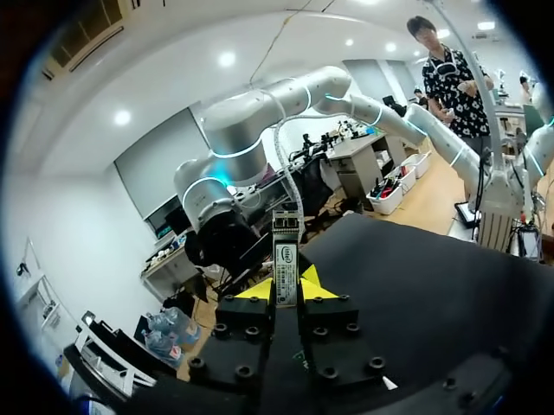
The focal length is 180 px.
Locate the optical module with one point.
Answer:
[286,252]

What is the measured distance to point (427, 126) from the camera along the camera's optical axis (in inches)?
18.81

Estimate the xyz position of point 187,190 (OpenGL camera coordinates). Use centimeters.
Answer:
(-18.7, 4.0, -30.9)

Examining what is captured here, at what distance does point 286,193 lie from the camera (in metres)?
2.84

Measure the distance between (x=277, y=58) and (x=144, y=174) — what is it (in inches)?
115.55

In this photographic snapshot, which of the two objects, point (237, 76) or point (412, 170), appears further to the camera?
point (237, 76)

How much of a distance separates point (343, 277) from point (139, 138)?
346.0cm

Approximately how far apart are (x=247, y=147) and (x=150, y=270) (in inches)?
102.72

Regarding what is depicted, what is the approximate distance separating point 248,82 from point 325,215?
104.46 inches

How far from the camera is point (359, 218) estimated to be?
683mm

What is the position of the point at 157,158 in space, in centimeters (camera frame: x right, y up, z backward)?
(-214.0, 88.6, -241.5)

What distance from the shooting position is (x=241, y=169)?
0.33 meters

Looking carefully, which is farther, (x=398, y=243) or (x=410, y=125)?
(x=410, y=125)

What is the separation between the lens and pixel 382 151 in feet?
6.85

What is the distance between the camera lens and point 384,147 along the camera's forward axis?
81.95 inches

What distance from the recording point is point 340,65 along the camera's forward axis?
10.379 ft

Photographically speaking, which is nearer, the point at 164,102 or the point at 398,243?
the point at 398,243

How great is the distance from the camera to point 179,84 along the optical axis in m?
1.58
